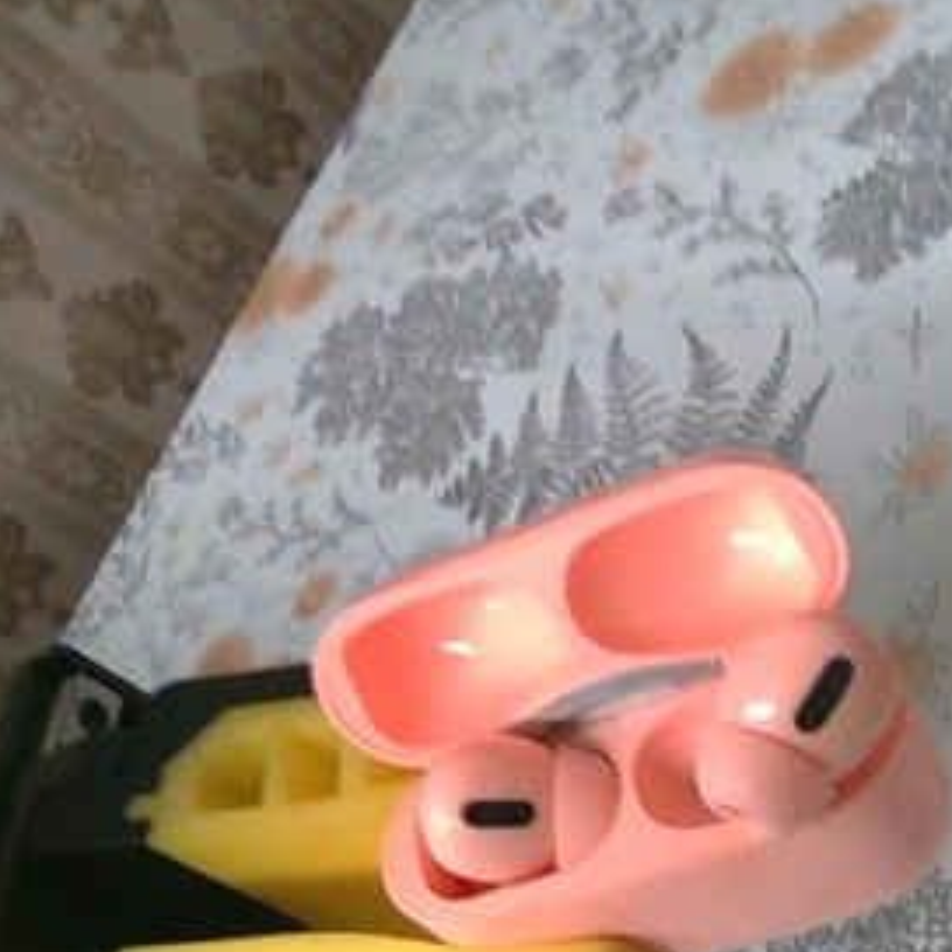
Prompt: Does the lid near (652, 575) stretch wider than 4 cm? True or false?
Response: false

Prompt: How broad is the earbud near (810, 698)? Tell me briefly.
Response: Around 1.4 cm, I'd say.

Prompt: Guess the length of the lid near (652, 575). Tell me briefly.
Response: Best guess, 5.9 cm.

